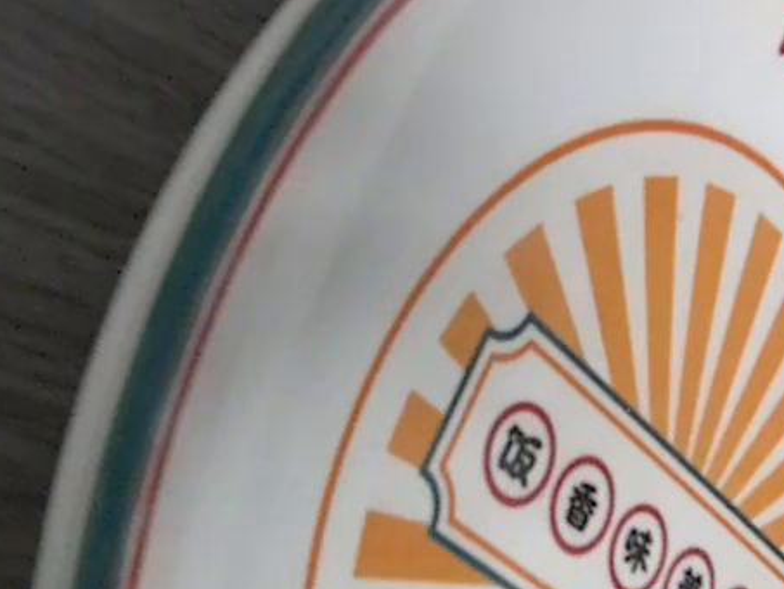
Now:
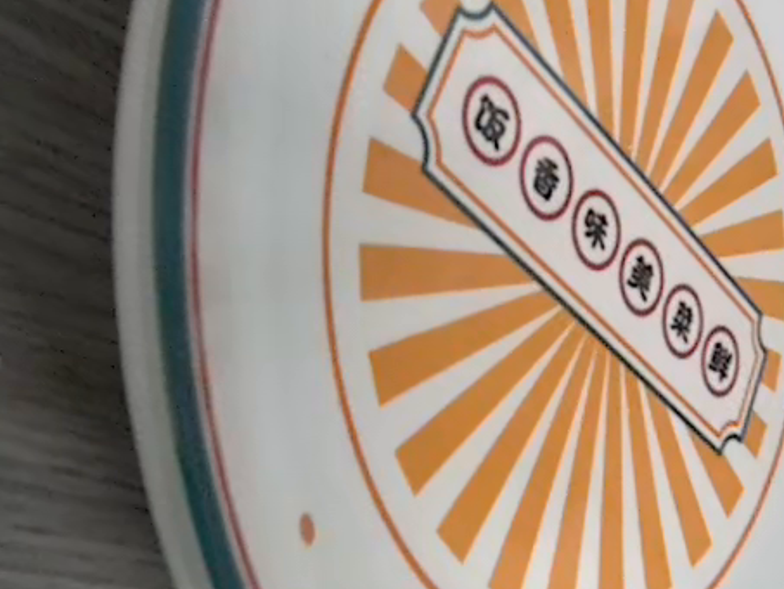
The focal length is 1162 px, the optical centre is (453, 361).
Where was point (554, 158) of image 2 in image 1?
[593, 480]
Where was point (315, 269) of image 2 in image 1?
out of view
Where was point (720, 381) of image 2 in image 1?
out of view
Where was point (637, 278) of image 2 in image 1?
out of view
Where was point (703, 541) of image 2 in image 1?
out of view
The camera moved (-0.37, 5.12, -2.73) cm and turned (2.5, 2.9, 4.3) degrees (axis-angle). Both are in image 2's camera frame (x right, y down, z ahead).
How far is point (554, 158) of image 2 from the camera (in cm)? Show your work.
Match in image 1: (593, 480)
Lens distortion: small, but non-square pixels can throw off triangulation
Estimated depth ≈ 18.9 cm
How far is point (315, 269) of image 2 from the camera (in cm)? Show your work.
Match in image 1: out of view, so can't triangulate
Estimated depth ≈ 15.4 cm
